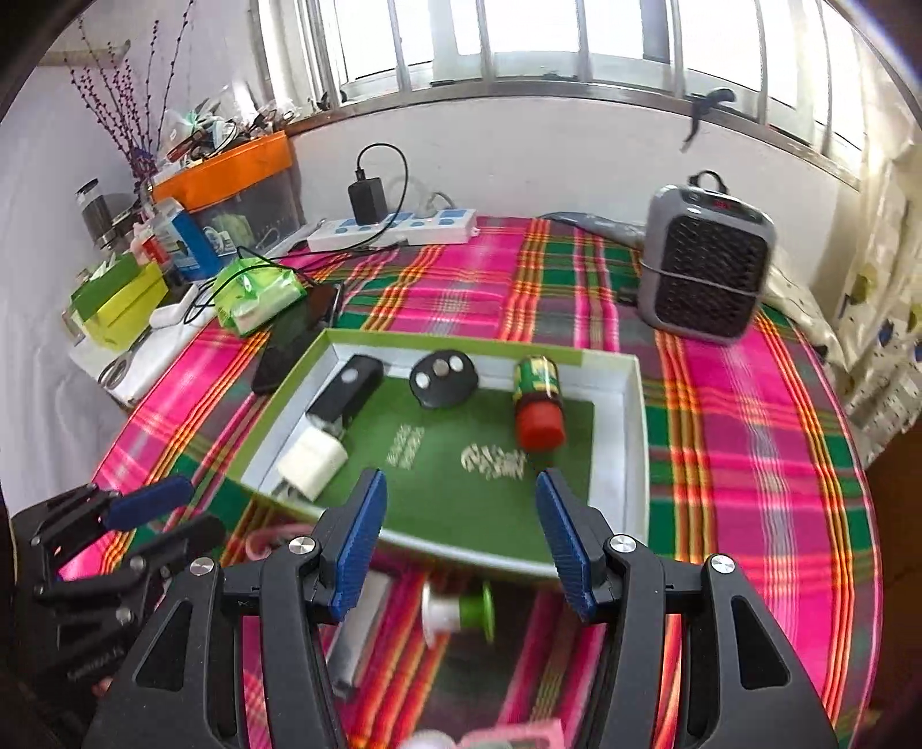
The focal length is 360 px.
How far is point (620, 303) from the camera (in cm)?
31.2
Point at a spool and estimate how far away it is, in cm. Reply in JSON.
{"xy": [443, 612], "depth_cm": 13.4}
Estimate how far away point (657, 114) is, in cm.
31.5
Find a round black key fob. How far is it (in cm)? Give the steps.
Location: (443, 378)
Edges: (413, 393), (473, 366)
Size in pixels = √((473 − 413)² + (393 − 366)²) = 66 px
True size ≈ 4.6 cm
Depth = focal length × true size ÷ size in pixels = 360 × 4.6 ÷ 66 = 25.1 cm
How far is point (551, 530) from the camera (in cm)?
9.5
